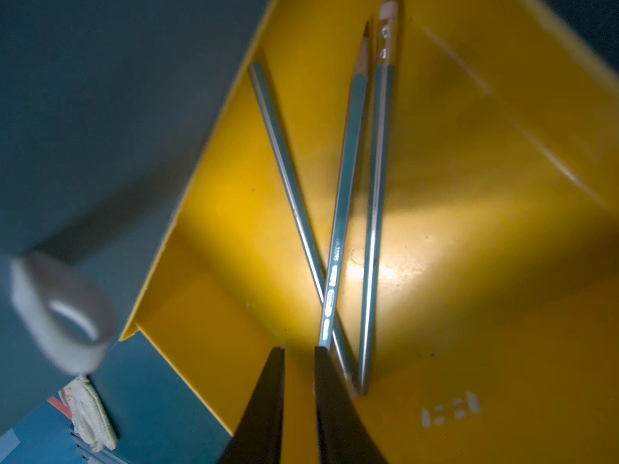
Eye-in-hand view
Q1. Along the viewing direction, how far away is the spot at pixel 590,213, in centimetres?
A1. About 10.2 centimetres.

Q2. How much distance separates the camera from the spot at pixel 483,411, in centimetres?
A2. About 10.7 centimetres.

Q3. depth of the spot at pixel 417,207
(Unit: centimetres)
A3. About 12.1 centimetres.

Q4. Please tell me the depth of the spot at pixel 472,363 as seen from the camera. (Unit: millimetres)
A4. About 124 millimetres.

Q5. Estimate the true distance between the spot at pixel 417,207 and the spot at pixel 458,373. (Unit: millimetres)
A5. About 74 millimetres.

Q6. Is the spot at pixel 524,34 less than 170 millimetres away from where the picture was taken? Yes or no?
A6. Yes.

